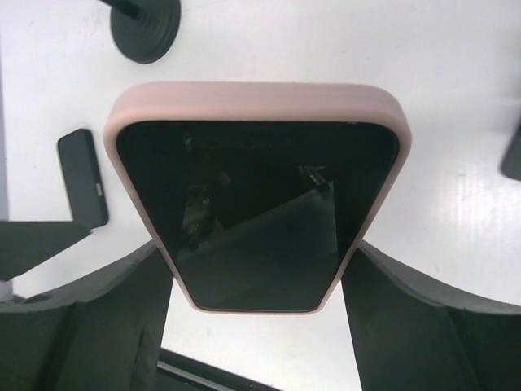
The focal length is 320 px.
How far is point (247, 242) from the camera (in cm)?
11.2
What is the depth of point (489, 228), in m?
0.260
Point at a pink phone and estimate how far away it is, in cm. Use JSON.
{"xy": [257, 183], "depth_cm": 8.8}
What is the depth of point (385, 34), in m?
0.286
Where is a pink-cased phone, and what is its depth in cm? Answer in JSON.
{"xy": [168, 101], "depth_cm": 7.0}
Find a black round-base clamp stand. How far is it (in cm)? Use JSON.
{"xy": [143, 24], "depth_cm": 39.4}
